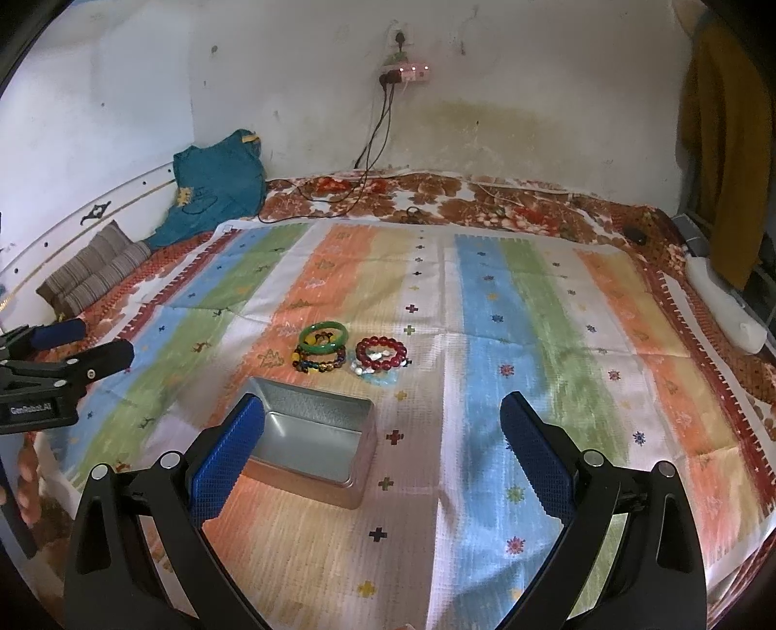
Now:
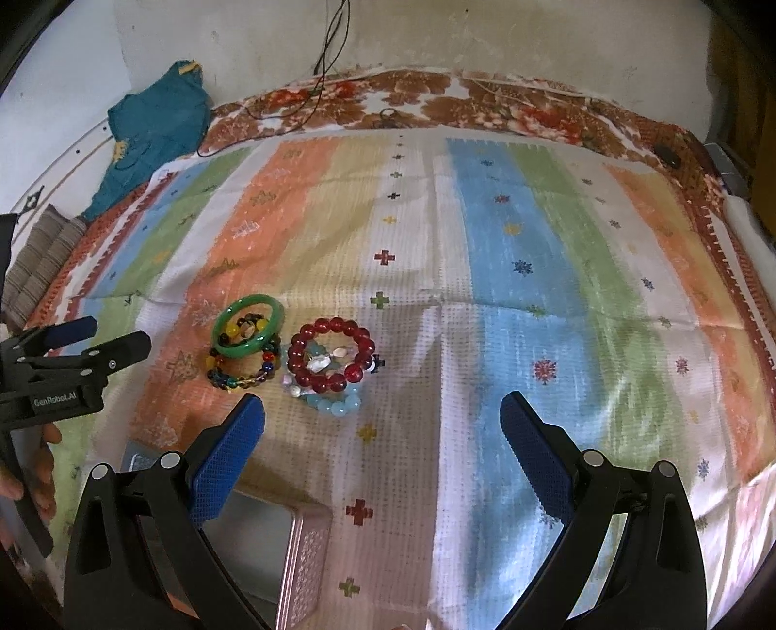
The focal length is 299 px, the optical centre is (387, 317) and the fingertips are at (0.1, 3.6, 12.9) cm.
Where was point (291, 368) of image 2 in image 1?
[358, 358]
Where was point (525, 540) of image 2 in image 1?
[498, 457]
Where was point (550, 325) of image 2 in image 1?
[511, 348]
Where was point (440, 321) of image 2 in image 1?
[444, 342]
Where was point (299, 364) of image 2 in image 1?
[363, 356]
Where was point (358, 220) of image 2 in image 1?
[393, 286]
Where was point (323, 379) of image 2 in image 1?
[378, 362]
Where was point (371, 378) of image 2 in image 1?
[403, 369]
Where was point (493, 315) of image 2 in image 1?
[475, 340]
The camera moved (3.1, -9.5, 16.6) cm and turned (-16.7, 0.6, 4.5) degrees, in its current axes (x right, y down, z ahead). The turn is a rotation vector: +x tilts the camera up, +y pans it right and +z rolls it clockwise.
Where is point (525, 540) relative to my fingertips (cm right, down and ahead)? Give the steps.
Match in image 1: (498, 457)
Lens distortion: too large to triangulate
Estimated depth ≈ 14.2 cm
Right of the camera ≈ 9.3 cm
Down from the camera ≈ 15.0 cm
Offset = (right, down, depth) − fingertips = (9.3, 15.0, 14.2) − (0.1, 3.6, 12.9) = (9.2, 11.4, 1.3) cm
Between the fingers? no
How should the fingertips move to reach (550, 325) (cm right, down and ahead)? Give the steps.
Match in image 1: (511, 348)
Lens distortion: large, but it has little effect on this depth
With the camera's turn undone = (511, 348) rotated by (16.7, -0.6, -4.5) degrees = (508, 250)
Shift in y = 250 − 325 = -75 px
Pixels from centre = 250 − 317 = -67 px
Depth = (focal length × move down − pixels from centre × move ahead) / shift = (299 × (-9.5) − (-67) × 16.6) / (-75) = (-2840.5 − (-1112.2)) / (-75) = -1728.3 / (-75) = 23.0 cm
Right of the camera ≈ 14.0 cm
Down from the camera ≈ 0.8 cm
Offset = (right, down, depth) − fingertips = (14.0, 0.8, 23.0) − (0.1, 3.6, 12.9) = (13.9, -2.8, 10.1) cm
Between the fingers? no
